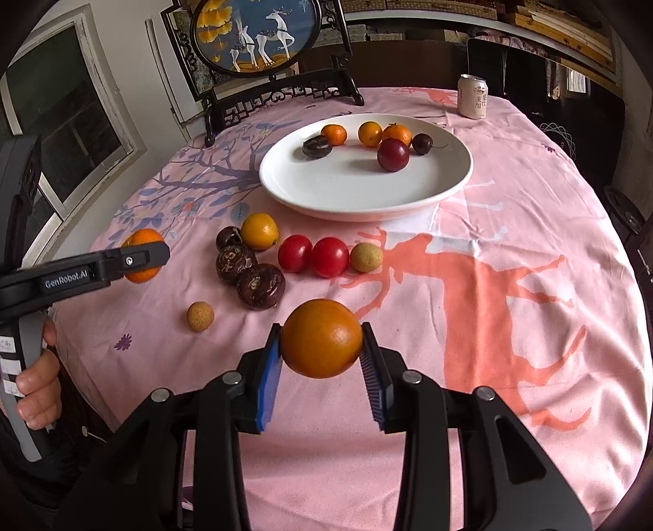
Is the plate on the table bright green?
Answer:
No, the plate on the table is white.
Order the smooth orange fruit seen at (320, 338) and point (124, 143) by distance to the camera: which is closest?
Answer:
smooth orange fruit seen at (320, 338)
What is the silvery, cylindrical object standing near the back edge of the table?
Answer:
It is a drink can.
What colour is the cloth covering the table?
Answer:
The cloth is mostly pink.
